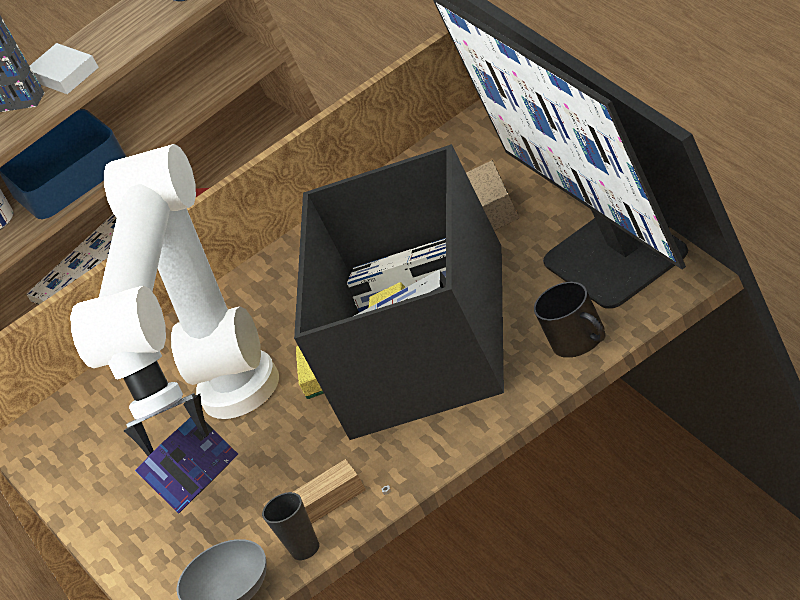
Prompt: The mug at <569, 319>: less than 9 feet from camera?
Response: No.

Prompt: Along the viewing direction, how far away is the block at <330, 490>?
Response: Approximately 17.3 feet.

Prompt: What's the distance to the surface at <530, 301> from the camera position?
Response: Approximately 18.0 feet.

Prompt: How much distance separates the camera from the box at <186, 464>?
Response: Approximately 17.2 feet.

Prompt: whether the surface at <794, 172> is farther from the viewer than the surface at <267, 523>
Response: Yes.

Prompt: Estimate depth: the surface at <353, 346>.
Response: Approximately 17.3 feet.

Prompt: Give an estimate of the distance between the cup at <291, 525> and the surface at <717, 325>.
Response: Approximately 2.8 feet.

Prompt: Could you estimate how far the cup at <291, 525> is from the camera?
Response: Approximately 17.0 feet.

